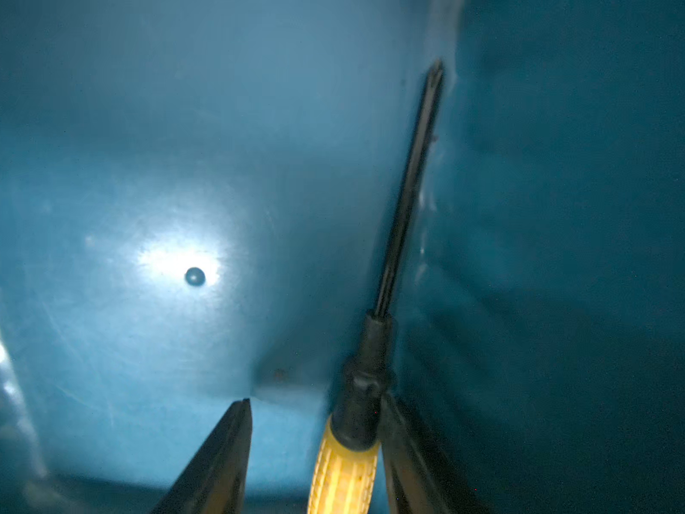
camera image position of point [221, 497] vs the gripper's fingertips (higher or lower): lower
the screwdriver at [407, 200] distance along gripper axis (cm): 2.4
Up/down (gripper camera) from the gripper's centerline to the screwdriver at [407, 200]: up
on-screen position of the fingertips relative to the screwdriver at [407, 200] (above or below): below
